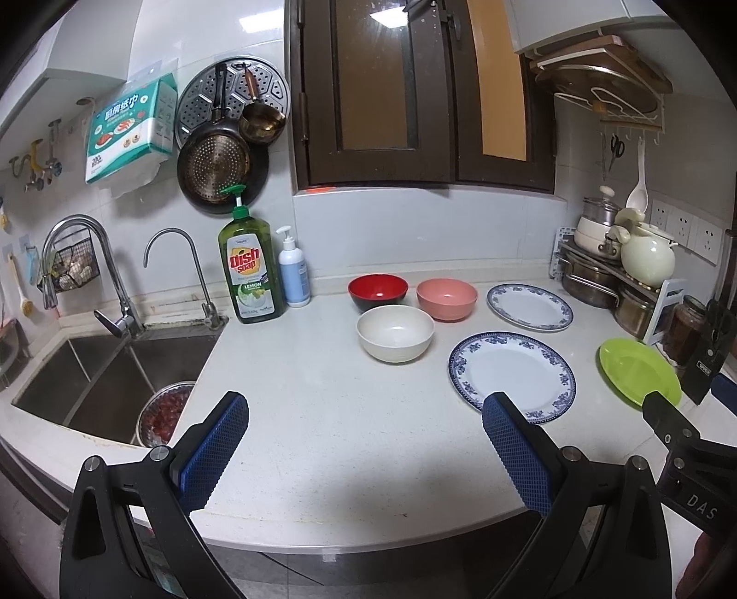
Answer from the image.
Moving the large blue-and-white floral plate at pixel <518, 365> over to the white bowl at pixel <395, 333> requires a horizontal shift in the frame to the left.
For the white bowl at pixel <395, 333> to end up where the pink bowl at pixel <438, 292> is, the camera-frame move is 10 cm right, 8 cm up and 9 cm forward.
